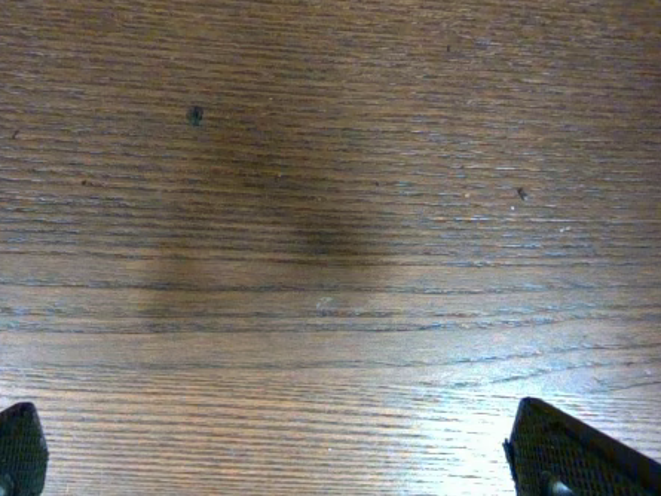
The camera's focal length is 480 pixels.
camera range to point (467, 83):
119 millimeters.
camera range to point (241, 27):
109 millimeters.
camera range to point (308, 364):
127 millimeters.
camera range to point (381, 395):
132 millimeters.
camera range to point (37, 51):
103 millimeters.
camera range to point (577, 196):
129 millimeters.
